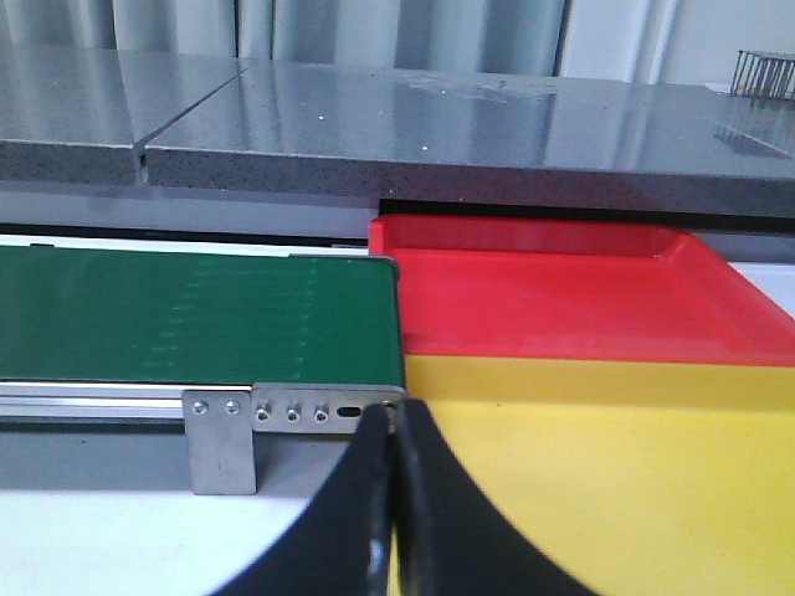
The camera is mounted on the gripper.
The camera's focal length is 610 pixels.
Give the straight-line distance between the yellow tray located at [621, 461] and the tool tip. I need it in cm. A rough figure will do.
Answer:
~29 cm.
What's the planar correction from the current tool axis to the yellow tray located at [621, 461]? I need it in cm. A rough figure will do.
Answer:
Right: 13 cm; down: 16 cm.
